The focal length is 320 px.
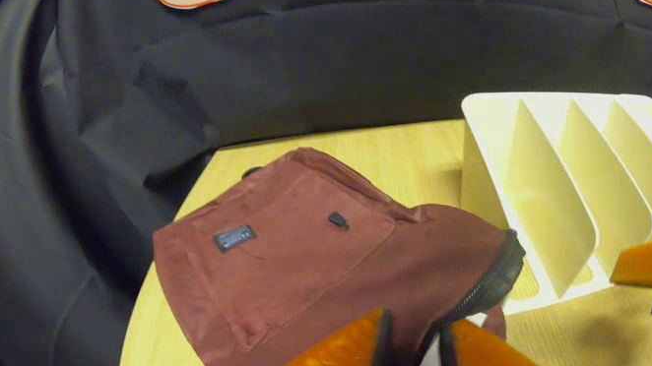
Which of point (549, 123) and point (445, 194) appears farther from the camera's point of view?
point (445, 194)

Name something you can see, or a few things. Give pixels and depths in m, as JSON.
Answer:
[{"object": "maroon fabric schoolbag", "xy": [310, 265], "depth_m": 0.358}]

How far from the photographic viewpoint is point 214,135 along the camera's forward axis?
27.84 inches

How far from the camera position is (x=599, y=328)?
0.216 m

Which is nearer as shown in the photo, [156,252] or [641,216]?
[641,216]

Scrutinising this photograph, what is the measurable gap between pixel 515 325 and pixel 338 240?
234 mm

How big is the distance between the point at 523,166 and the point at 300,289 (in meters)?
0.344

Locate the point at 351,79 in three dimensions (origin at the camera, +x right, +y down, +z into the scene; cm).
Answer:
(4.0, -22.8, 58.2)

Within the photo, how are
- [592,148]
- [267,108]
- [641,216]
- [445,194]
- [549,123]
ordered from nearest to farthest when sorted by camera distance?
1. [641,216]
2. [592,148]
3. [549,123]
4. [445,194]
5. [267,108]

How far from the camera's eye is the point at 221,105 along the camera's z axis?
2.105 feet

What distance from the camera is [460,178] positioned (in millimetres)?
511

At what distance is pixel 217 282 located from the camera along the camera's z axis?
0.344 meters

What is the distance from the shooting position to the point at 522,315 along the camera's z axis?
26.8 cm

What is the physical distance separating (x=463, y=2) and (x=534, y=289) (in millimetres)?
525

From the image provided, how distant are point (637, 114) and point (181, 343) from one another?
77.5 cm

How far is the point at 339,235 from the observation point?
14.76 inches

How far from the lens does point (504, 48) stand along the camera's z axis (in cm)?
48.1

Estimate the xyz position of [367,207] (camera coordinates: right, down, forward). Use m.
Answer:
(0.052, 0.034, 0.392)
